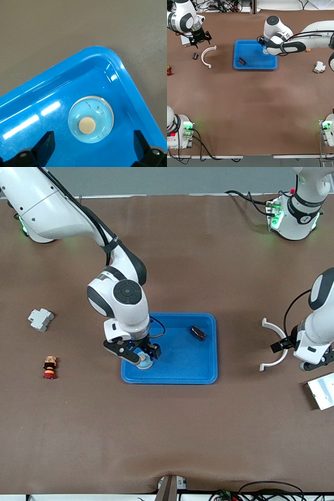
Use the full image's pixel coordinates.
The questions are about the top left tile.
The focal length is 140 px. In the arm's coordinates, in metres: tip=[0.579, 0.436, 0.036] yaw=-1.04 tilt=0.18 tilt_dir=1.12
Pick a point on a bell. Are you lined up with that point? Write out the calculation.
Bell: pixel (90, 118)
Where the gripper would land: (94, 132)
Error right in the image ≈ -0.003 m
Error up in the image ≈ 0.018 m
Image right, in the arm's axes = (cos(yaw), sin(yaw)) = (cos(-1.04), sin(-1.04)) = (0.506, -0.862)
Image up, in the arm's axes = (-sin(yaw), cos(yaw)) = (0.862, 0.506)
Move = error right · image right + error up · image up = -0.003 · (0.506, -0.862) + 0.018 · (0.862, 0.506) = (0.014, 0.012) m
Goal = tip + move = (0.579, 0.436) + (0.014, 0.012) = (0.593, 0.448) m
Distance to move = √(0.014² + 0.012²) = 0.018 m
Lined up (within 0.02 m)? 0.018 < 0.02, so yes
